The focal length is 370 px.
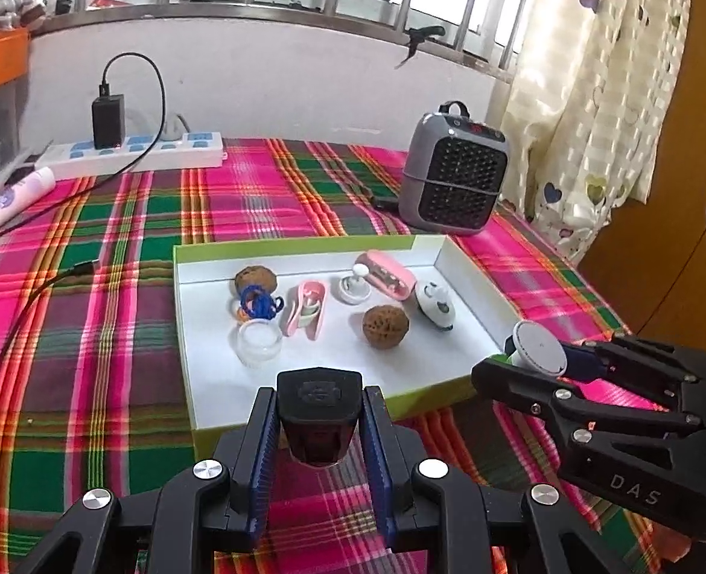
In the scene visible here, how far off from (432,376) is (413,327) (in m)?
0.047

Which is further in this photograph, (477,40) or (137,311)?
(477,40)

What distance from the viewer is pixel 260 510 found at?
7.2cm

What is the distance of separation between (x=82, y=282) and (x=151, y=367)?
4.27 inches

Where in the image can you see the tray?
(192, 352)

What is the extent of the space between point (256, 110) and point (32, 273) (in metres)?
0.465

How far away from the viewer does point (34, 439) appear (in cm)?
13.7

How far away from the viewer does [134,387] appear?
0.608ft

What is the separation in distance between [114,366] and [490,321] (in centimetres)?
28.6

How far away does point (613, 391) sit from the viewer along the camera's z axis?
0.285m

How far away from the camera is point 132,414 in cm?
17.2

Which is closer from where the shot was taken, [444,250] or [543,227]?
[444,250]

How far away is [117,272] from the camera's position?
25.1 centimetres

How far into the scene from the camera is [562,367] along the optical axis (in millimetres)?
153

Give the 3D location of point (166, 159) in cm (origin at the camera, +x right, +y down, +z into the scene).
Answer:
(-22.4, -16.0, 39.6)

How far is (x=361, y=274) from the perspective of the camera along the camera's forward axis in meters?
0.270

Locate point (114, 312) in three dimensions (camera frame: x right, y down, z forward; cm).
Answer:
(-16.8, 1.7, 22.3)

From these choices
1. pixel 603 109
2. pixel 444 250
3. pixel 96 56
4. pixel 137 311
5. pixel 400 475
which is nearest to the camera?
pixel 400 475
